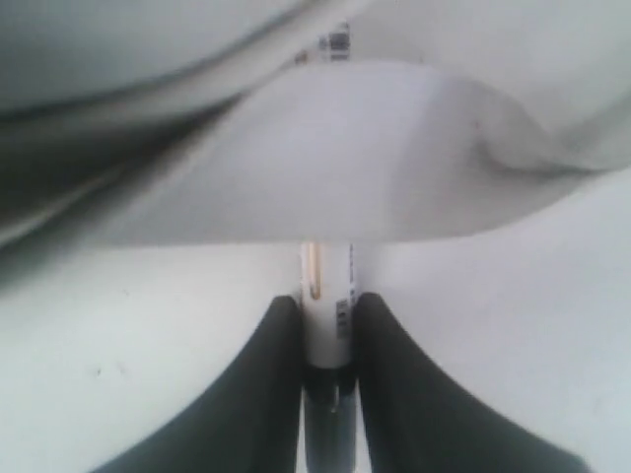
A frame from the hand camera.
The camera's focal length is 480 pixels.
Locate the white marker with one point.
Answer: 325,271
